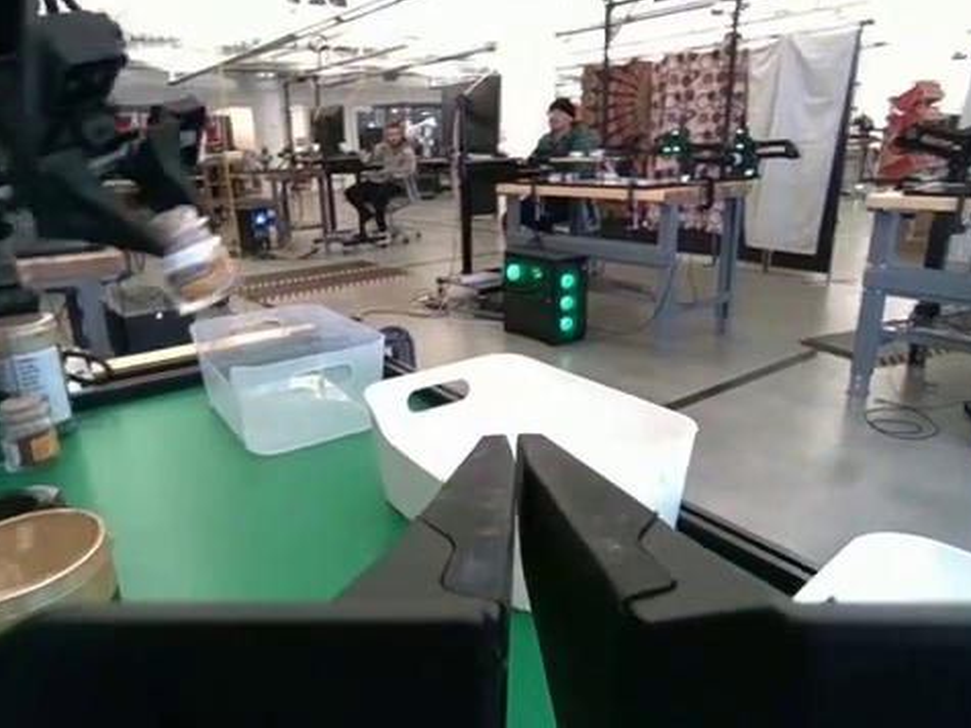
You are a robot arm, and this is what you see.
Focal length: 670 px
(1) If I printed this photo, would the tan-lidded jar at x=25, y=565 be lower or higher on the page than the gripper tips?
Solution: lower
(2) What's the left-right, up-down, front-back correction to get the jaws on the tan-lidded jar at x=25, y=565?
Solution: left: 170 mm, down: 109 mm, forward: 114 mm
